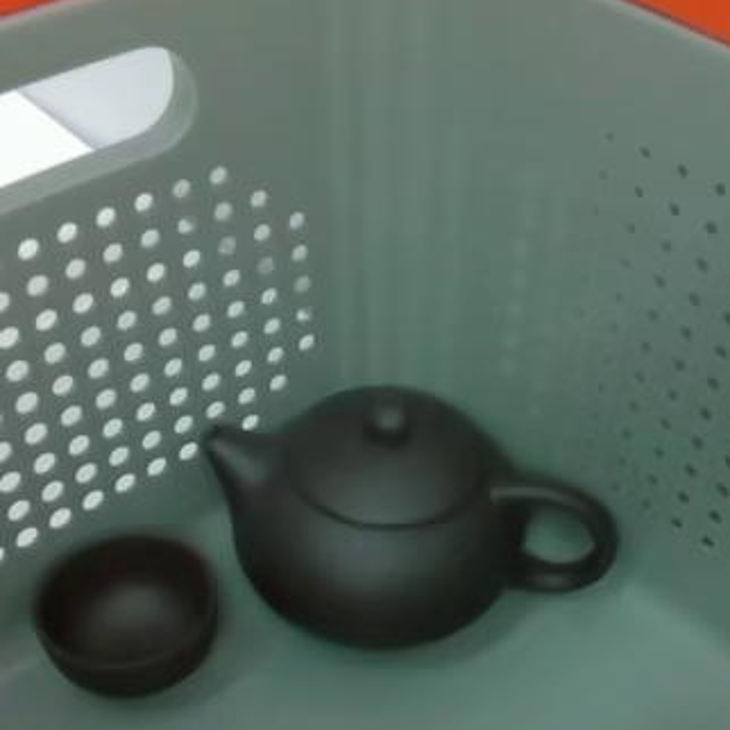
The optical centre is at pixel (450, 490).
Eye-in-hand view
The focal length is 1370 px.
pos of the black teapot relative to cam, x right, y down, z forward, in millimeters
(-18, 6, 360)
